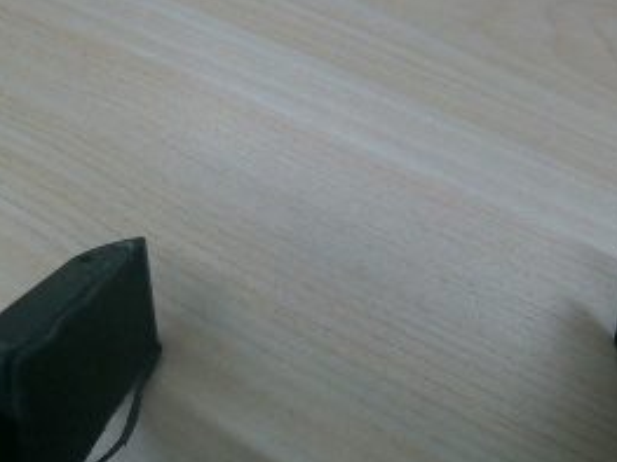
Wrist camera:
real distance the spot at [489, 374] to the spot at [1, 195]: 113 millimeters
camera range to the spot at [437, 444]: 91 millimeters
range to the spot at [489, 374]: 95 millimeters
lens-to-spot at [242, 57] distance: 135 millimeters
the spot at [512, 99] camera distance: 124 millimeters
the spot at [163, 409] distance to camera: 97 millimeters
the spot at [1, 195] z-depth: 120 millimeters
